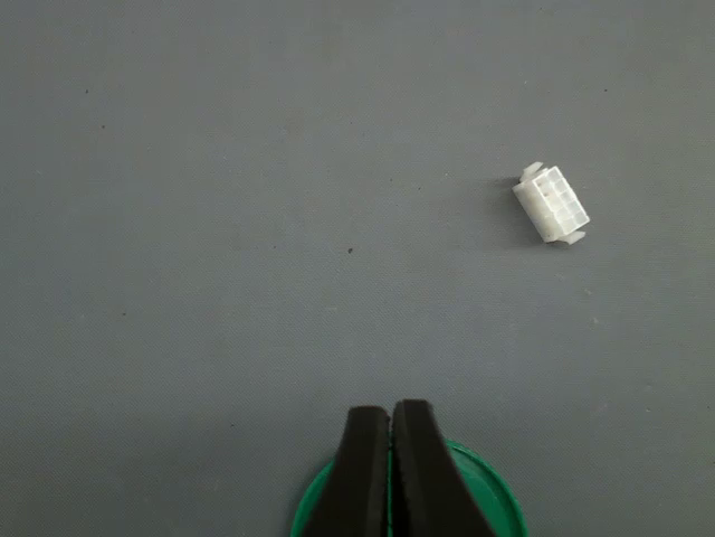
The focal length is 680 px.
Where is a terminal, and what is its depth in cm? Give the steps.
Position in the image: (552, 206)
Edges: (528, 167), (575, 242)
Size in the image = sqrt((575 - 528)**2 + (242 - 167)**2) = 89 px
Real size ~ 3.2 cm
Depth = focal length * real size / size in the image = 680 * 3.2 / 89 = 24.4 cm
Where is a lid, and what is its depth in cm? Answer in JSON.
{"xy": [492, 503], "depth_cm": 25.4}
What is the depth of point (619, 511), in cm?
25.5
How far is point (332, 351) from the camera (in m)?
0.257
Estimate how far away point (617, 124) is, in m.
0.256
